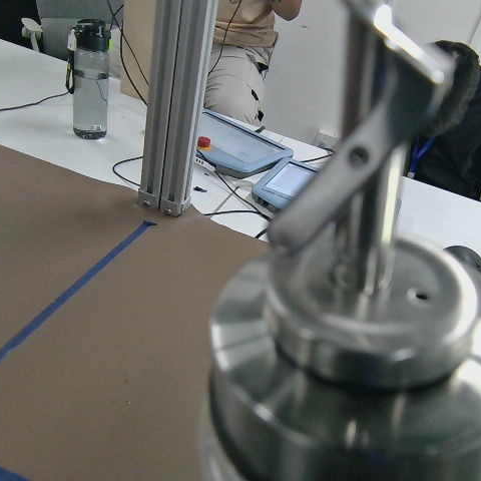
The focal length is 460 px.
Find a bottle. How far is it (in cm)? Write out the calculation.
Location: (91, 65)
Edges: (88, 138), (93, 20)
Size in the image = sqrt((93 - 88)**2 + (138 - 20)**2) = 118 px
True size ~ 24.2 cm
Distance from the camera = focal length * true size / size in the image = 460 * 24.2 / 118 = 94.3 cm
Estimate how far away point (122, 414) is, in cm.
39.4
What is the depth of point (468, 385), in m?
0.129
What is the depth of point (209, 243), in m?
0.626
